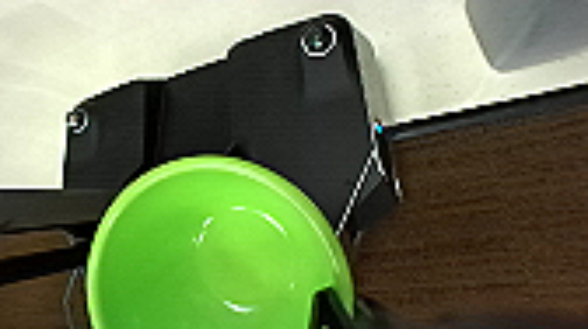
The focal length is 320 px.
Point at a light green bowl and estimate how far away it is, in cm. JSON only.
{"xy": [218, 246], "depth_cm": 17.5}
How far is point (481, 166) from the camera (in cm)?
65.8
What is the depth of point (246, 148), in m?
0.51
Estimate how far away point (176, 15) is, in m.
0.95
